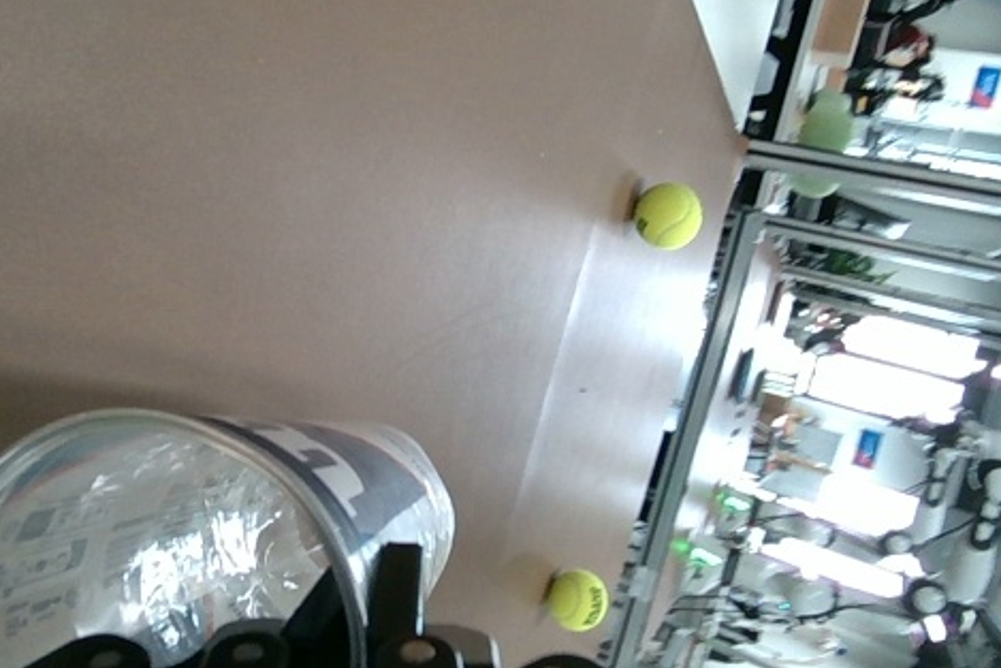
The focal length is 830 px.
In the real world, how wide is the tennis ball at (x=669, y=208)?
Around 6.6 centimeters across.
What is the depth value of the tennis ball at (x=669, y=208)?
About 83.8 centimeters from the camera.
